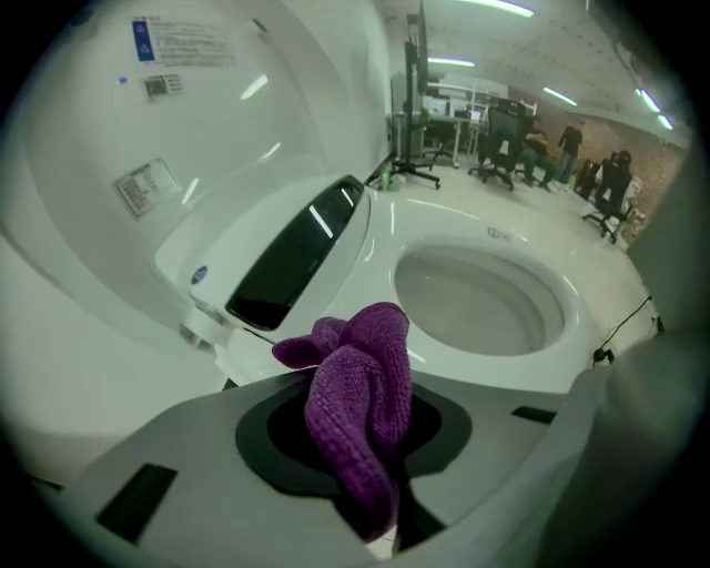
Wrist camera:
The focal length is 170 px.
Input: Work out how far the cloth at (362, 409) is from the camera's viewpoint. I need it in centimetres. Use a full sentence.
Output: Seen from the camera, the cloth at (362, 409) lies at a depth of 5.8 centimetres.
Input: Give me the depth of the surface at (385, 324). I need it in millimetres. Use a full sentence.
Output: The surface at (385, 324) sits 82 millimetres from the camera.
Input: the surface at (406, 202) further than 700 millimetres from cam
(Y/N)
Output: N
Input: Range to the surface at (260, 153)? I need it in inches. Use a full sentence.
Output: Looking through the camera, the surface at (260, 153) is about 6.7 inches away.
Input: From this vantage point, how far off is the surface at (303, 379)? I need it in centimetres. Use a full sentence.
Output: Along the camera's viewing axis, the surface at (303, 379) is 7.8 centimetres out.
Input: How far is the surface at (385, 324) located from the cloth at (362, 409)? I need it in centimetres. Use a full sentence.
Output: The actual distance between the surface at (385, 324) and the cloth at (362, 409) is close to 4.1 centimetres.
